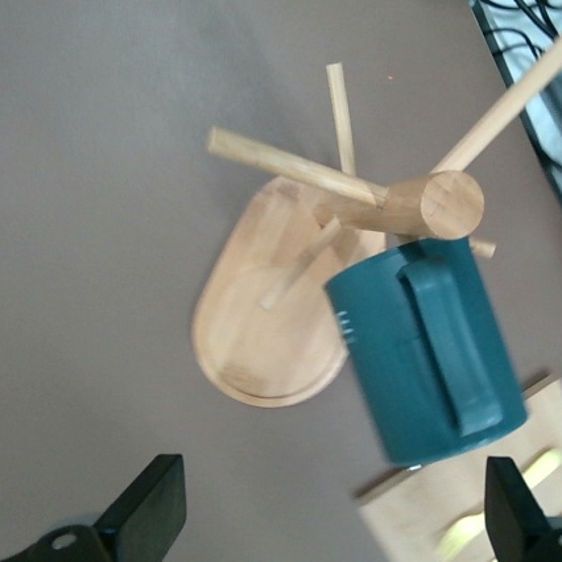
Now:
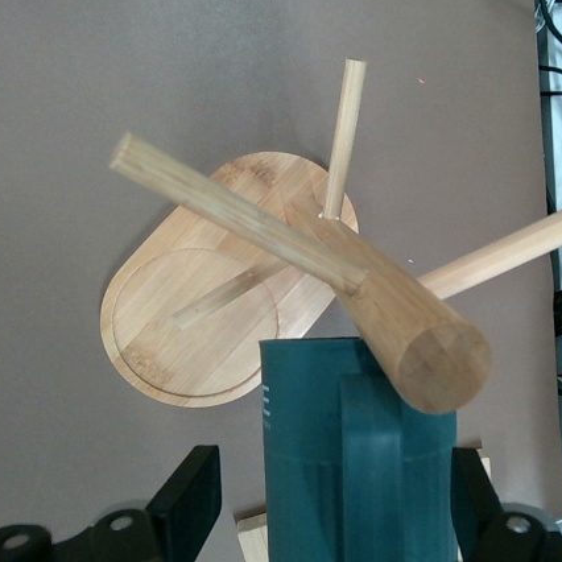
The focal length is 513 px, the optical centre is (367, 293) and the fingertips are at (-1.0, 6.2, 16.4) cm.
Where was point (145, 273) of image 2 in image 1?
[220, 302]
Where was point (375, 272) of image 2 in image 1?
[392, 185]
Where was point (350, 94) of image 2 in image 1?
[337, 89]
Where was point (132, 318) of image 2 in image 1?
[220, 342]
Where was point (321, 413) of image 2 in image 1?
[394, 305]
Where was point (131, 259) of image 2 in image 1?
[205, 293]
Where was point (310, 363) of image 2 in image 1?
[370, 272]
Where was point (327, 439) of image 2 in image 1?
[406, 321]
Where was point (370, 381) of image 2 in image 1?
[420, 261]
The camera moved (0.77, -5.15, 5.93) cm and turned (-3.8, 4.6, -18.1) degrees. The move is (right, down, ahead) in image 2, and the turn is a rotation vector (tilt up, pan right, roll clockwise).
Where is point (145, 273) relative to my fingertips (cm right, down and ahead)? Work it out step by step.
Match in image 1: (220, 302)
Lens distortion: small
Without the rotation = (220, 302) rotated by (3.8, -4.6, 18.1) degrees = (184, 214)
Parallax in y = 214 − 273 = -59 px
Pixels from centre = 214 − 293 = -79 px
Depth = (focal length × move down − pixels from centre × move ahead) / parallax = (513 × (-5.15) − (-79) × 5.93) / (-59) = (-2641.95 − (-468.47)) / (-59) = -2173.48 / (-59) = 36.8 cm
Right of the camera = (x − centre x) × depth / focal length = (145 − 367) × 36.8 / 513 = -15.9 cm
Down from the camera = (y − centre y) × depth / focal length = (273 − 293) × 36.8 / 513 = -1.4 cm
From the fingertips = (right, down, depth) − fingertips = (-15.9, -1.4, 36.8) − (-1.0, 6.2, 16.4) = (-14.9, -7.6, 20.4) cm
Between the fingers? no
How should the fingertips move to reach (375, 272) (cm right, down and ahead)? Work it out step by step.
Match in image 1: (392, 185)
Lens distortion: small
Without the rotation = (392, 185) rotated by (3.8, -4.6, 18.1) degrees = (390, 157)
Parallax in y = 157 − 272 = -115 px
Pixels from centre = 157 − 293 = -136 px
Depth = (focal length × move down − pixels from centre × move ahead) / parallax = (513 × (-5.15) − (-136) × 5.93) / (-115) = (-2641.95 − (-806.48)) / (-115) = -1835.47 / (-115) = 16.0 cm
Right of the camera = (x − centre x) × depth / focal length = (375 − 367) × 16.0 / 513 = 0.2 cm
Down from the camera = (y − centre y) × depth / focal length = (272 − 293) × 16.0 / 513 = -0.7 cm
From the fingertips = (right, down, depth) − fingertips = (0.2, -0.7, 16.0) − (-1.0, 6.2, 16.4) = (1.2, -6.9, -0.4) cm
Between the fingers? no
